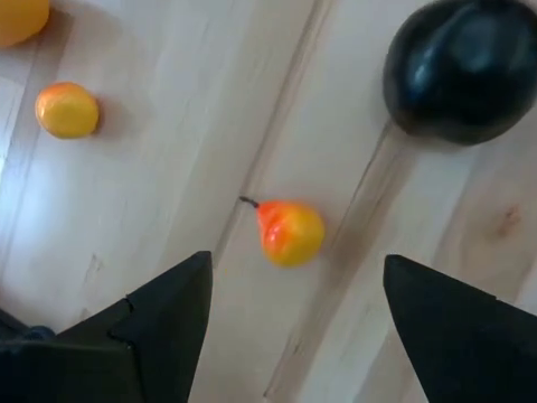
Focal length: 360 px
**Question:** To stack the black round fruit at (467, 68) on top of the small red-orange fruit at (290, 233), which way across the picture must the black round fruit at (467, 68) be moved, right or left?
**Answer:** left

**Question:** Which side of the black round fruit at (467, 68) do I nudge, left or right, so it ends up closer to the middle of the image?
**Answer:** right

